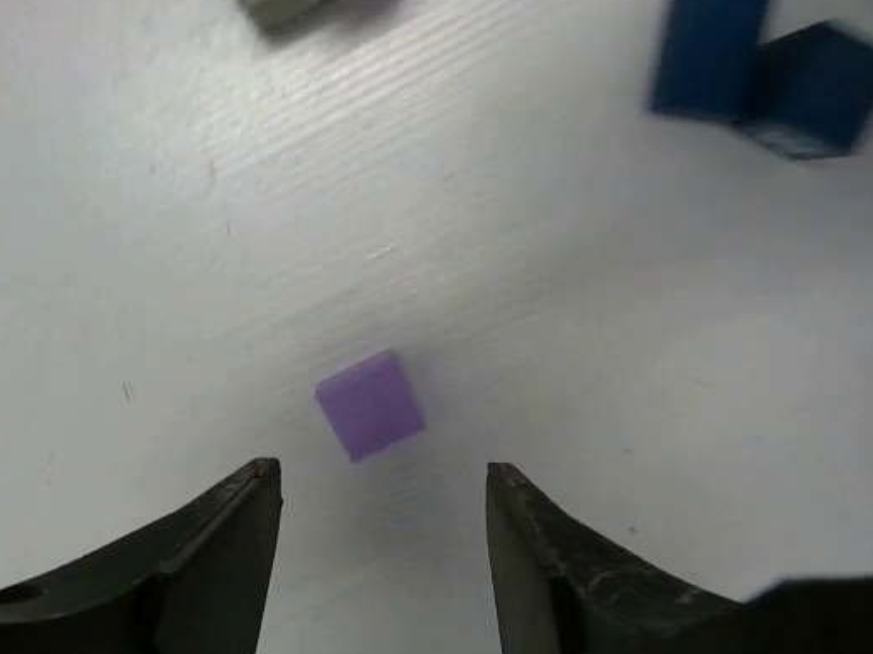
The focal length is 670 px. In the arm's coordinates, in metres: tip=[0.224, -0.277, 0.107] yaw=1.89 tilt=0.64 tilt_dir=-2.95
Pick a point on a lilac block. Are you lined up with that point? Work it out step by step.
Lilac block: at (370, 407)
Spot straight below the gripper: (368, 388)
Gap right in the picture ~ 0.001 m
Gap up in the picture ~ -0.007 m
Picture right, in the arm's axes = (cos(yaw), sin(yaw)) = (cos(1.89), sin(1.89)) = (-0.314, 0.949)
Picture up, in the arm's axes = (-sin(yaw), cos(yaw)) = (-0.949, -0.314)
Move = gap right * picture right + gap up * picture up = 0.001 * (-0.314, 0.949) + (-0.007) * (-0.949, -0.314) = (0.006, 0.003) m
New position = tip + move = (0.224, -0.277) + (0.006, 0.003) = (0.230, -0.274) m
Length of the move = sqrt(0.006**2 + 0.003**2) = 0.007 m
Lined up (within 0.02 m)? 0.007 < 0.02, so yes
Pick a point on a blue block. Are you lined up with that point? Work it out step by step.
Blue block: at (712, 22)
Spot straight below the gripper: (368, 388)
Gap right in the picture ~ 0.107 m
Gap up in the picture ~ 0.114 m
Picture right, in the arm's axes = (cos(yaw), sin(yaw)) = (cos(1.89), sin(1.89)) = (-0.314, 0.949)
Picture up, in the arm's axes = (-sin(yaw), cos(yaw)) = (-0.949, -0.314)
Move = gap right * picture right + gap up * picture up = 0.107 * (-0.314, 0.949) + 0.114 * (-0.949, -0.314) = (-0.142, 0.066) m
New position = tip + move = (0.224, -0.277) + (-0.142, 0.066) = (0.082, -0.211) m
Length of the move = sqrt((-0.142)**2 + 0.066**2) = 0.157 m
Lined up (within 0.02 m)? 0.157 >= 0.02, so no
